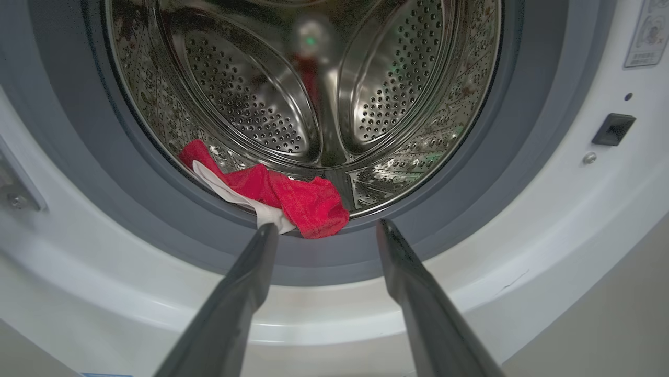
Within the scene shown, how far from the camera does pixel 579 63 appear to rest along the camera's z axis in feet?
0.396

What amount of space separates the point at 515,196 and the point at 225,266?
21.7 centimetres

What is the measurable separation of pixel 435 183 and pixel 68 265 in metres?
0.286

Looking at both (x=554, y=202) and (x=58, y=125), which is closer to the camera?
(x=58, y=125)

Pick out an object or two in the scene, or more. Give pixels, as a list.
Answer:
- drum (251,94)

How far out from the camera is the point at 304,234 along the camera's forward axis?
23.9cm

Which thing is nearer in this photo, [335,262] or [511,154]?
[511,154]

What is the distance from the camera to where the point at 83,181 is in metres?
0.142

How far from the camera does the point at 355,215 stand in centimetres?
26.8

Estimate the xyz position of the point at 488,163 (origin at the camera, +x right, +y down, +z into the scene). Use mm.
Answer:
(112, -15, 184)

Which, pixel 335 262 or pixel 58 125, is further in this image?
pixel 335 262

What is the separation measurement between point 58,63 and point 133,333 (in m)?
0.200

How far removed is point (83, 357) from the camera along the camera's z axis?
0.665 feet

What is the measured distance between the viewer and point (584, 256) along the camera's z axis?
0.190 metres

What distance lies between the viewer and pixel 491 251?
0.655ft

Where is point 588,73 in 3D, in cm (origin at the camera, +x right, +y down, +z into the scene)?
(12.9, -5.6, 12.2)

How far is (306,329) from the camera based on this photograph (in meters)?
0.236

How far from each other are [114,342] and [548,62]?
1.186 ft
